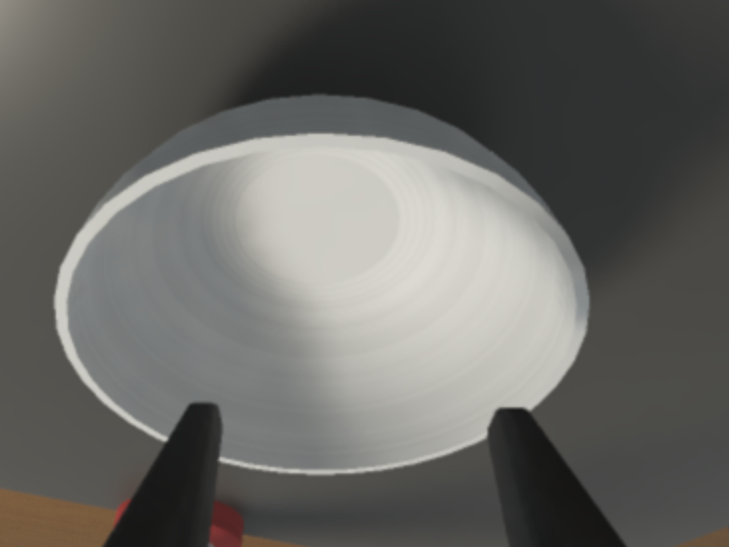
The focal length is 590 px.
Between the bowl at pixel x=322, y=286 and the point at x=364, y=126, how far is it? [cm] Number only.
11
which is deeper the point at x=504, y=334 or the point at x=72, y=496
point at x=72, y=496
Which of the bowl at pixel x=322, y=286 and the point at x=364, y=126 is at the greater distance from the camera?
bowl at pixel x=322, y=286
Report the depth value at the point at x=362, y=334. [cm] Number only.
24
Say the depth of the point at x=476, y=464. [cm] Number only.
35
does the point at x=4, y=514 exceed 500 centimetres in distance from the camera
Return a boolean.
false
